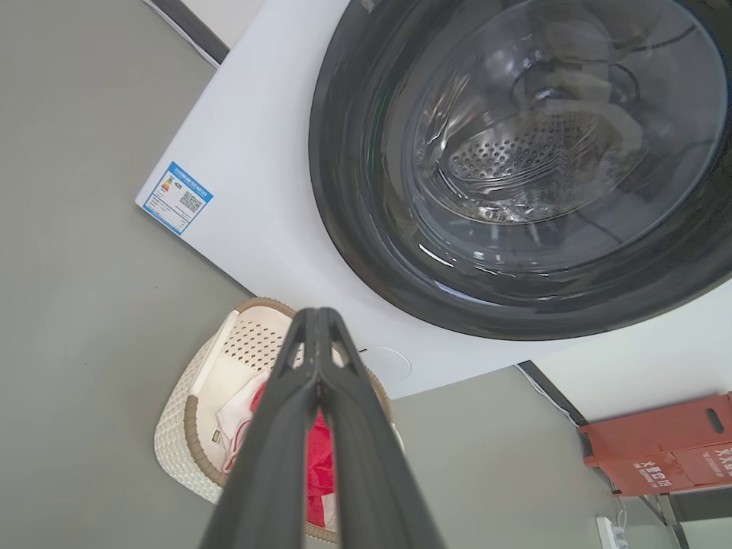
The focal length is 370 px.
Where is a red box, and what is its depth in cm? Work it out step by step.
Location: (675, 447)
Edge pixels: (663, 406), (682, 491)
Apparent size = √((682 − 663)² + (491 − 406)²) = 87 px
True size ≈ 28.2 cm
Depth = focal length × true size / apparent size = 370 × 28.2 / 87 = 119.9 cm
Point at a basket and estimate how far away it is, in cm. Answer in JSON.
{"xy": [180, 451], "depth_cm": 38.1}
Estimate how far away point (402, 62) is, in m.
0.349
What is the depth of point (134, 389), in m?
0.478
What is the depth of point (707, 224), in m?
0.369
